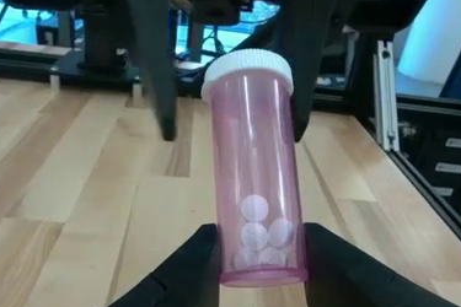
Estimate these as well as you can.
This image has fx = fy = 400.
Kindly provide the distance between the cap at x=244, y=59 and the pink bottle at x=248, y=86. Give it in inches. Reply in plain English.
The distance separating the cap at x=244, y=59 and the pink bottle at x=248, y=86 is roughly 0.3 inches.

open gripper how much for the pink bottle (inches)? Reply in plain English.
The physical width of the pink bottle comes out to 0.8 inches.

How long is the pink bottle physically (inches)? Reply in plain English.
The longest measurement of the pink bottle is around 2.5 inches.

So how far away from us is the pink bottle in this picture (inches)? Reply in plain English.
Measured from the camera, the pink bottle is 4.2 inches away.

